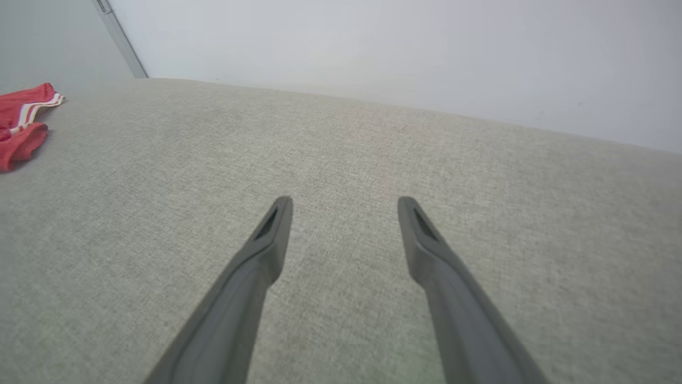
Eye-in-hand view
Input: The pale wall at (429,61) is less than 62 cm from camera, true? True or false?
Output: True.
